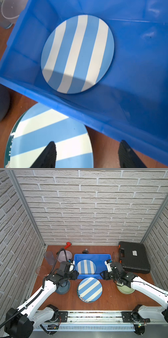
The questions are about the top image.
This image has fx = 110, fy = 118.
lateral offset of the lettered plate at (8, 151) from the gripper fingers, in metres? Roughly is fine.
Probably 0.18 m to the left.

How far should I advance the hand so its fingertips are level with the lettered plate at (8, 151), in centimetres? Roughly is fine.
Around 11 cm to go.

